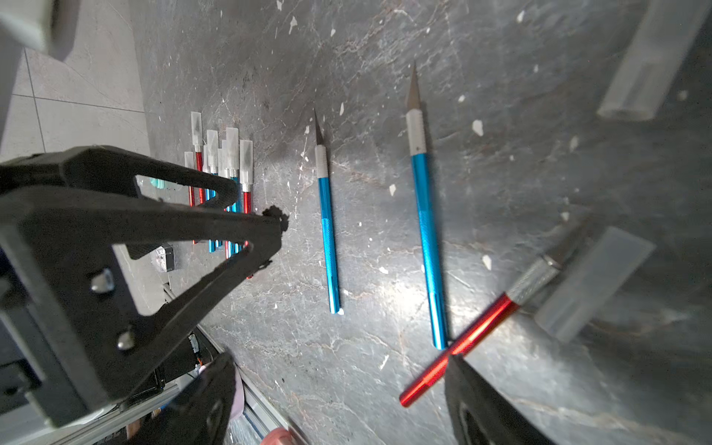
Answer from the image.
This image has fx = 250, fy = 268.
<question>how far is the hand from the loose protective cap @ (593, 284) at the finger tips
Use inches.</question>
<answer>Approximately 4 inches.</answer>
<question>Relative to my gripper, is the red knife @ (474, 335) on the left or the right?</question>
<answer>Pretty sure it's right.</answer>
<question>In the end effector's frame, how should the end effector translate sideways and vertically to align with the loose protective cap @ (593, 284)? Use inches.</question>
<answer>Move the gripper 4 inches right and 1 inch up.</answer>
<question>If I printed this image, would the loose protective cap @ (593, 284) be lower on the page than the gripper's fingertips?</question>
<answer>No.</answer>
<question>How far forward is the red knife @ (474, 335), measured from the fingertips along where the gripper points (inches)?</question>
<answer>1 inch in the pointing direction.</answer>
